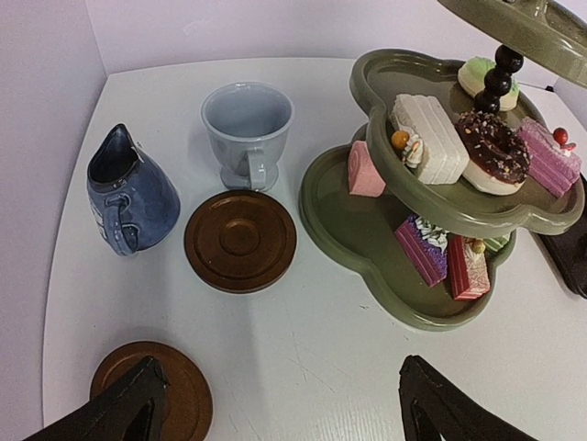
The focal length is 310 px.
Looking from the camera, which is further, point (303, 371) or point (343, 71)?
point (343, 71)

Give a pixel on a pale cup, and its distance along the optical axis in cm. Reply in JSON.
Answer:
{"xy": [248, 129], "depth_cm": 32.5}

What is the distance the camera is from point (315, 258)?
12.01 inches

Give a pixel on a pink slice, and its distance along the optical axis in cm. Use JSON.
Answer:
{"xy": [548, 158], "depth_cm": 18.6}

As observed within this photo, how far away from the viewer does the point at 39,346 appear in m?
0.224

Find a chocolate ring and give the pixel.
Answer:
(492, 152)

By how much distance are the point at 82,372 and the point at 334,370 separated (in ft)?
0.764

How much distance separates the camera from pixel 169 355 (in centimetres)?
23.5

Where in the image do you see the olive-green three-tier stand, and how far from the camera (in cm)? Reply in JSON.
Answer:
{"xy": [367, 230], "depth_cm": 32.3}

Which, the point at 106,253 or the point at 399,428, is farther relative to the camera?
the point at 106,253

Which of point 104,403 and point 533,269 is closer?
point 104,403

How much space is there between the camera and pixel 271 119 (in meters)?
0.307

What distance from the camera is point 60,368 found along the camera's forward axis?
219 millimetres

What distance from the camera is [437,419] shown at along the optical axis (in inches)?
2.54

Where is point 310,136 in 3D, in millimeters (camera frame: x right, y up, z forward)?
(33, 102, 395)

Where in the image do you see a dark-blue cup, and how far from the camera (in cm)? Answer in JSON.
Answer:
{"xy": [128, 193], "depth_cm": 24.3}

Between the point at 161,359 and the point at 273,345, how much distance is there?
98mm

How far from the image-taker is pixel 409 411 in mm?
82

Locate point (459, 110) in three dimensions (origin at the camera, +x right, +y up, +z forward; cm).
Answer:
(16.2, 9.7, 24.8)

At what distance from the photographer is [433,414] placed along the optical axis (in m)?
0.067

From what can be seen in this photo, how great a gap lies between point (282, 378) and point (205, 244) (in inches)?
5.61

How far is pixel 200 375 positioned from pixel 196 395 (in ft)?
0.060
